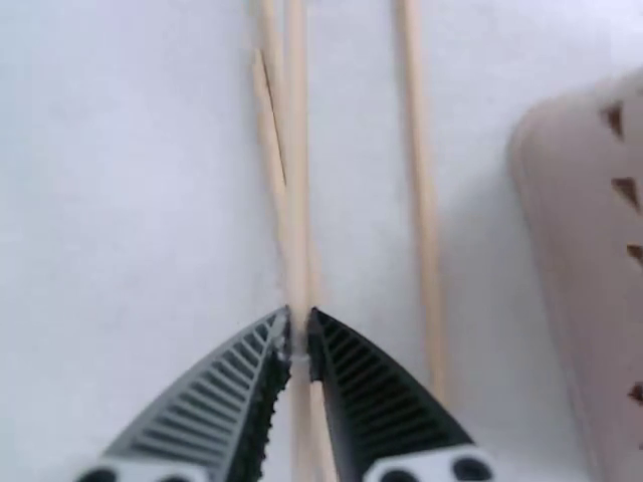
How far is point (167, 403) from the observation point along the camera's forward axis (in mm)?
91

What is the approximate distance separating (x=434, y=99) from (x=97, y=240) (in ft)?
0.409

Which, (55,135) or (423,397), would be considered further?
(55,135)

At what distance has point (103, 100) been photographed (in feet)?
0.512

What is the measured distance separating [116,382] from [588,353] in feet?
0.519

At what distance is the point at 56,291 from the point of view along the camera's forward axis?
0.162 meters

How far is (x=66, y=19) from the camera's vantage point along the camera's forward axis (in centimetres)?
15.5

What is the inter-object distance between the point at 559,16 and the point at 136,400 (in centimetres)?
19.1

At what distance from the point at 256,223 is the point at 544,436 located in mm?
122

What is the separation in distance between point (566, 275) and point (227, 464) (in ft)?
0.385

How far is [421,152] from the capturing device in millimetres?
151

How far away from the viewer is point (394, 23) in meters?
0.147

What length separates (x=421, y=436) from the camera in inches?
3.36

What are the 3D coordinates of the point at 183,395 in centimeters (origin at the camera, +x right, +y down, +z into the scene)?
(-2.9, 3.1, 9.4)

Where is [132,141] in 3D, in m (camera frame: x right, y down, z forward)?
(-0.066, -0.035, 0.157)

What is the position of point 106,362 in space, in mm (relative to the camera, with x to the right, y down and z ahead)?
(-76, 42, 161)

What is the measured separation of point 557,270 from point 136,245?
14.2 centimetres

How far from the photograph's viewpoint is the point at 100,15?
0.154 metres

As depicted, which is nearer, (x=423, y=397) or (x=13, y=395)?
(x=423, y=397)

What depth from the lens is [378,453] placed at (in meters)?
0.082

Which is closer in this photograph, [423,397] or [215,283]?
[423,397]
